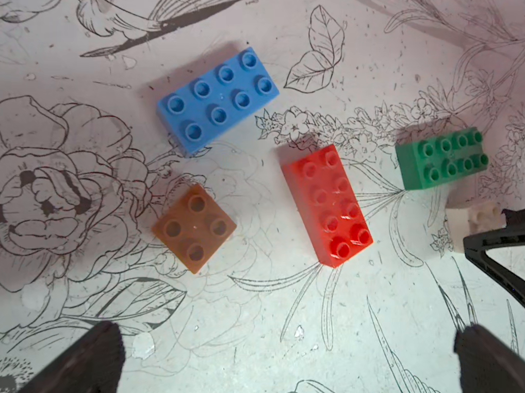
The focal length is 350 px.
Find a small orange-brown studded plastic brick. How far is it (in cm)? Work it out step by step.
Pixel: (196, 226)
Edge pixels: (172, 205), (217, 250)
Apparent size = √((217 − 172)² + (250 − 205)²) = 64 px
Physical size ≈ 3.2 cm
Depth = focal length × physical size ÷ apparent size = 350 × 3.2 ÷ 64 = 17.5 cm
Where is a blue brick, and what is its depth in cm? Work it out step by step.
Pixel: (220, 98)
Edge pixels: (170, 131), (264, 68)
Apparent size = √((264 − 170)² + (131 − 68)²) = 113 px
Physical size ≈ 6.4 cm
Depth = focal length × physical size ÷ apparent size = 350 × 6.4 ÷ 113 = 19.8 cm
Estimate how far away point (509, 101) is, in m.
0.307
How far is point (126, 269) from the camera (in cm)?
18.5
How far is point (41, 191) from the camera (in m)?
0.177
